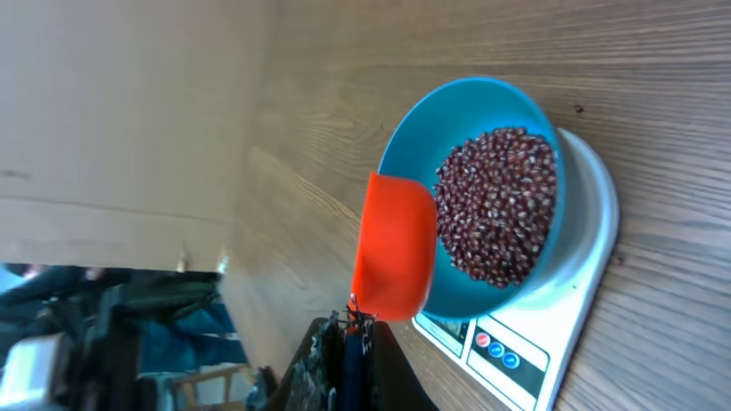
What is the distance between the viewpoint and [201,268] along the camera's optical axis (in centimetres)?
102.4

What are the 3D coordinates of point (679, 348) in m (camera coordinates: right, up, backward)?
(0.192, -0.088, -0.223)

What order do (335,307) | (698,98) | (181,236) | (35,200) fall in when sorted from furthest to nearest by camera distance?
(181,236)
(35,200)
(335,307)
(698,98)

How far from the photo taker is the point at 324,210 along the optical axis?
60.6 centimetres

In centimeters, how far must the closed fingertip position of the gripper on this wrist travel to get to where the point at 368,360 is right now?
1.9

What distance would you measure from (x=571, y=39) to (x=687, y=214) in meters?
0.164

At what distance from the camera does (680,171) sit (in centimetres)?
23.4

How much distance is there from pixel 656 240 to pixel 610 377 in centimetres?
9.8

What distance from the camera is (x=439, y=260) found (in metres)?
0.319

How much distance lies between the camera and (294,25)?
0.847 meters

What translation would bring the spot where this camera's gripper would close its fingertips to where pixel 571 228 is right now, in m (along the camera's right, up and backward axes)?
(0.127, 0.020, -0.129)

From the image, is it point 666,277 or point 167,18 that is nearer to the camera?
point 666,277

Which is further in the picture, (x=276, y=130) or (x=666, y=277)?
(x=276, y=130)

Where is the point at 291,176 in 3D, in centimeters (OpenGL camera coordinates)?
(-14.0, 5.4, -73.6)

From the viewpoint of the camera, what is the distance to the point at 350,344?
0.258 ft

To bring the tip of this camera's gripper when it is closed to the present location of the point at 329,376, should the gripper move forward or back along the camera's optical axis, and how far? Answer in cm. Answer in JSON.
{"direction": "back", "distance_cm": 2.9}

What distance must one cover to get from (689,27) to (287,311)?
24.98 inches

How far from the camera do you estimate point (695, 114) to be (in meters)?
0.232

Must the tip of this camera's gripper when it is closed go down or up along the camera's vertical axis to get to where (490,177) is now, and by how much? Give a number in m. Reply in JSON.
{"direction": "up", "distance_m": 0.055}

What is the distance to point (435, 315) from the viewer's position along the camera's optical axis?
0.249 m

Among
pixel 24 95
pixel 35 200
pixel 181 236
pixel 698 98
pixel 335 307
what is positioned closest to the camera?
pixel 698 98

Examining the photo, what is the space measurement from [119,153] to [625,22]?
0.915 m

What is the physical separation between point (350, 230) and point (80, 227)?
0.684 m

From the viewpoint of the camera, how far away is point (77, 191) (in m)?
0.801

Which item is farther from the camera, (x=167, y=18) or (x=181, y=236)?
(x=181, y=236)

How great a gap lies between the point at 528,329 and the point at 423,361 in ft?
0.478

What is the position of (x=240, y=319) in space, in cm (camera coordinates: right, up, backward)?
(-28.9, -27.3, -87.5)
